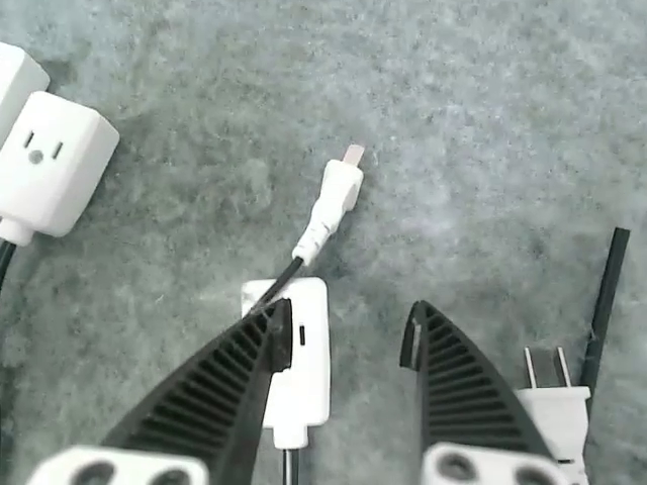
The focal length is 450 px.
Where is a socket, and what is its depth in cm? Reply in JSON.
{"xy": [51, 163], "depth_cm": 17.2}
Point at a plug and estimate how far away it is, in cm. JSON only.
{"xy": [551, 405], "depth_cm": 15.7}
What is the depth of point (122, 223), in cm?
18.4
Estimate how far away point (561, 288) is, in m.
0.177
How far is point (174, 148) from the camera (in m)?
0.191
